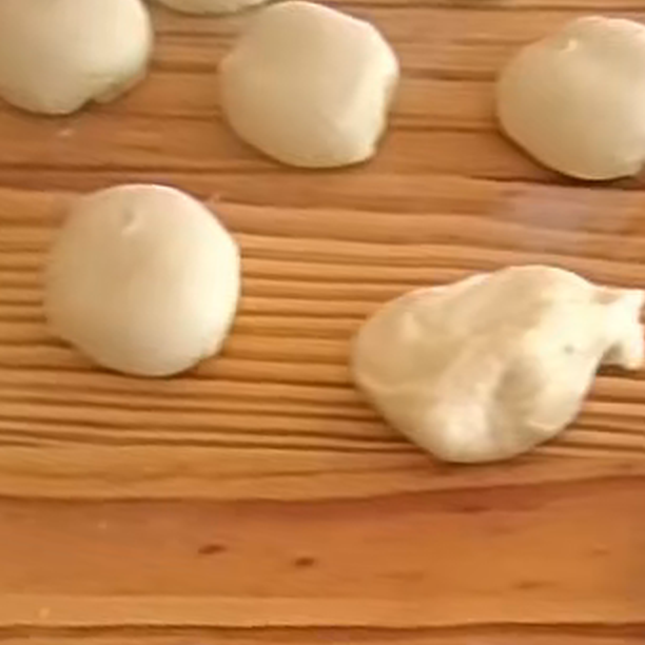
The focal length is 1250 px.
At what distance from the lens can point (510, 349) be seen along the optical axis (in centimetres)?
40.4

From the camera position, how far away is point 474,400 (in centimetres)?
40.1

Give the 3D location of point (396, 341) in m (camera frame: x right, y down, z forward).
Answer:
(0.024, 0.006, 0.409)

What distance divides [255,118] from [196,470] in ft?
0.454

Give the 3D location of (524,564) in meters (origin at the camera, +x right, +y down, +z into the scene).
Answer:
(0.065, 0.077, 0.399)

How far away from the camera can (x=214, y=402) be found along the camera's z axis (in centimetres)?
42.7

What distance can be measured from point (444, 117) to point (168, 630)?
0.222 m

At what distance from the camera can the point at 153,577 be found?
398 mm

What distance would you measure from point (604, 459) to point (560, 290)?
58 mm

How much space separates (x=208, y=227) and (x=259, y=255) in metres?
0.029

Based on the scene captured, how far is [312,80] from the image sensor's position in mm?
461

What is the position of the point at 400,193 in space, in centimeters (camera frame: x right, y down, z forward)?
(3.0, -4.9, 47.2)

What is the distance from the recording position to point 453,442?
40.2 cm

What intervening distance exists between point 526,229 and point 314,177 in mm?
82

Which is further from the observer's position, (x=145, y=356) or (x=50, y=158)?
(x=50, y=158)

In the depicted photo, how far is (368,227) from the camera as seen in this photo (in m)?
0.465

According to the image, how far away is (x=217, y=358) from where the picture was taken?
43.3 centimetres

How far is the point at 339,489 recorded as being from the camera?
41.2 centimetres

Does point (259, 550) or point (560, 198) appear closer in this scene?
point (259, 550)

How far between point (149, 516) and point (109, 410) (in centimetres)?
4.1

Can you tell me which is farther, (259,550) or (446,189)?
(446,189)
